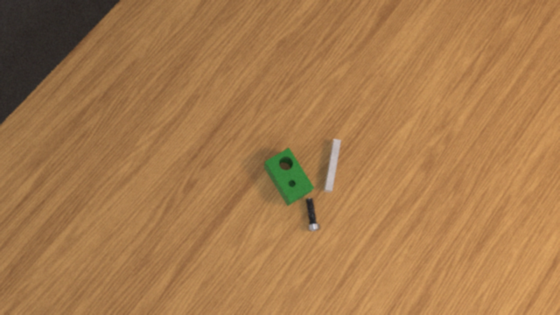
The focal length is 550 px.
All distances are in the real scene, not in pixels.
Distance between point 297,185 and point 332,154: 0.075m
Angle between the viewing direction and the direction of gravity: 13 degrees
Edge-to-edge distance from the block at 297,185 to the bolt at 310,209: 0.005m
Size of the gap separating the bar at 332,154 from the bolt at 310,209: 0.019m
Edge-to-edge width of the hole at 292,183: 0.010m
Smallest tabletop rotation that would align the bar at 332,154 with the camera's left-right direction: 79 degrees
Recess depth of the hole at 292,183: 0.015m
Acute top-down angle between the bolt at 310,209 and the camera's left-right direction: 82 degrees
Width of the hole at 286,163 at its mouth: 0.019m
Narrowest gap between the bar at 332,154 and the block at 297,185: 0.018m
